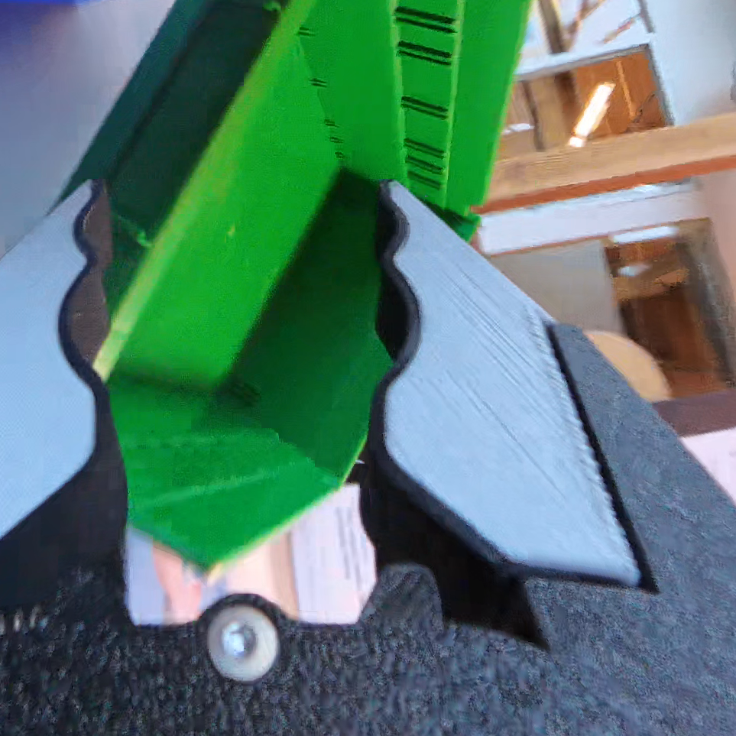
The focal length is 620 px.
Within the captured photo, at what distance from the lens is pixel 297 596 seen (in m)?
0.665

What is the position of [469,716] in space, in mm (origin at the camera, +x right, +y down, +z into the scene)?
(7, 26, 56)

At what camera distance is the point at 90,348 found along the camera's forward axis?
9.9cm

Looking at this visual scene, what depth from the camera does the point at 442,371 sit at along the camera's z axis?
0.090m

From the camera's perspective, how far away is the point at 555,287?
13.099ft

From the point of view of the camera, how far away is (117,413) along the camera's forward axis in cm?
24.5

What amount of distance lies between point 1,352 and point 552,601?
7.2 centimetres

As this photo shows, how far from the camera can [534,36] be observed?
4.013m

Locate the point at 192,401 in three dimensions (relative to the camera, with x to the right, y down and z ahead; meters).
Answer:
(-0.101, 0.017, 0.348)

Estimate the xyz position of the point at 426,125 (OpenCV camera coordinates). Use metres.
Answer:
(0.032, -0.135, 0.333)

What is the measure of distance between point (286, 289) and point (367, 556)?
1.082ft

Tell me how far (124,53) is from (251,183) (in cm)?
23.3

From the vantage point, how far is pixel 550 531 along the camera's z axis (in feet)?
0.243

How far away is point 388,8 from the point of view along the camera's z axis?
8.95 inches

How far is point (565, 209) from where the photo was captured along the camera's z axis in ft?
12.965
